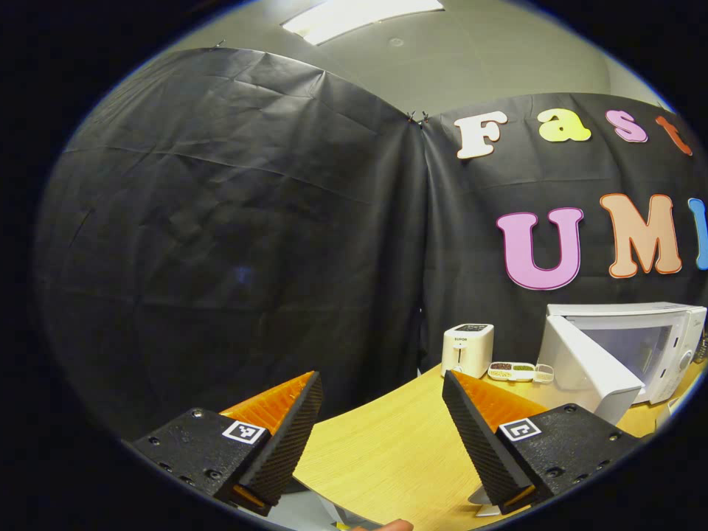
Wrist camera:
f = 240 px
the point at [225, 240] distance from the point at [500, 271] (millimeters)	808
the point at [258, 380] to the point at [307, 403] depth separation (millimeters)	340
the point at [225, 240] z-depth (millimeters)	431
